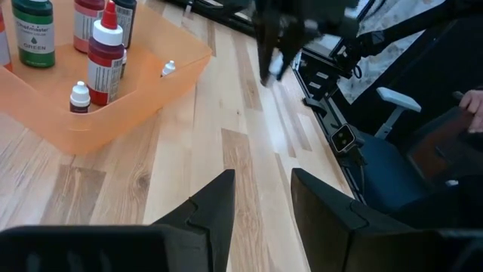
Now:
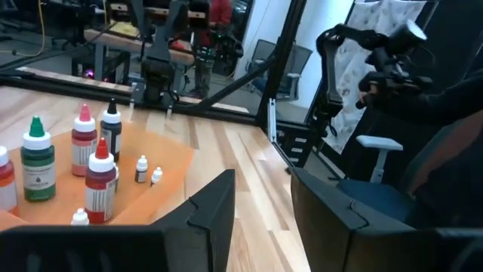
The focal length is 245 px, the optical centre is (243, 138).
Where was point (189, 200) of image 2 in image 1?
on the gripper
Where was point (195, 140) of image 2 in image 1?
[213, 47]
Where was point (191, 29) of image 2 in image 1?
out of view
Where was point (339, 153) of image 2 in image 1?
[350, 102]
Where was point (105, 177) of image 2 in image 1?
[111, 53]
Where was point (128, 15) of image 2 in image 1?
out of view
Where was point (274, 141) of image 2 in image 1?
[295, 69]
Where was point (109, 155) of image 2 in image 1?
[118, 27]
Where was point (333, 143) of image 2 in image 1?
[347, 92]
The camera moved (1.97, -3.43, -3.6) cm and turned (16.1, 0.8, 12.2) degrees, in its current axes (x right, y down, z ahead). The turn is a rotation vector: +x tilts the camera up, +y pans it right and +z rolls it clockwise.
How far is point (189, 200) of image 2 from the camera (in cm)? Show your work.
In image 1: it moves with the camera, so can't triangulate
Estimated depth ~ 7.5 cm
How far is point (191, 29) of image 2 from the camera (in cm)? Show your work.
In image 1: out of view, so can't triangulate
Estimated depth ~ 48.8 cm
